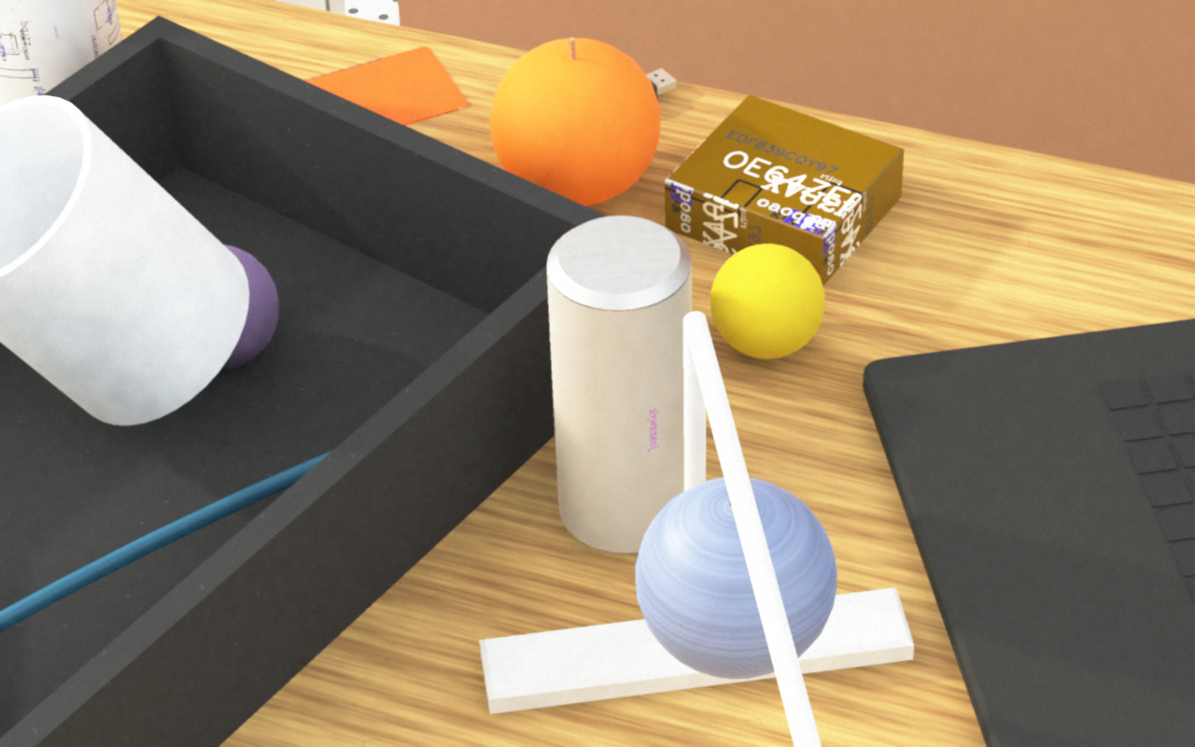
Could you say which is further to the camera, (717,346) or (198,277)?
(717,346)

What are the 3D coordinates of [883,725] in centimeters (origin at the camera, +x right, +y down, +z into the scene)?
(10.5, 12.9, 103.7)

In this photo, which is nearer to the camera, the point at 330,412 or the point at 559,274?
the point at 559,274

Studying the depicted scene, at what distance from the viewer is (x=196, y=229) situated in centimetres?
111.2

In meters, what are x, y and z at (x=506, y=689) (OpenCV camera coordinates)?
(-0.034, 0.116, 1.038)

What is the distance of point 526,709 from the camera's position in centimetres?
104.4

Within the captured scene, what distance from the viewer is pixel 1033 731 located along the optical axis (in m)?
1.017

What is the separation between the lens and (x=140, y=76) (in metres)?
1.244

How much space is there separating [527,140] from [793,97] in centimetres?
58.0

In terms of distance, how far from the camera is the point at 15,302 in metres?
1.054

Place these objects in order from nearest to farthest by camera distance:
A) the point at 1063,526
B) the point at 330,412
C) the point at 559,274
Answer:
the point at 559,274 → the point at 1063,526 → the point at 330,412

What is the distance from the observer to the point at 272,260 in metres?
1.240

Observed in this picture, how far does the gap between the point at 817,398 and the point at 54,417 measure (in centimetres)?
31.6

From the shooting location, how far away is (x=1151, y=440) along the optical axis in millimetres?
1128

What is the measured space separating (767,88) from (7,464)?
756 mm

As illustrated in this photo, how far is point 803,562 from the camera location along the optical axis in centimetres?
90.6

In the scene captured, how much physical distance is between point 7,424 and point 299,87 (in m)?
0.191
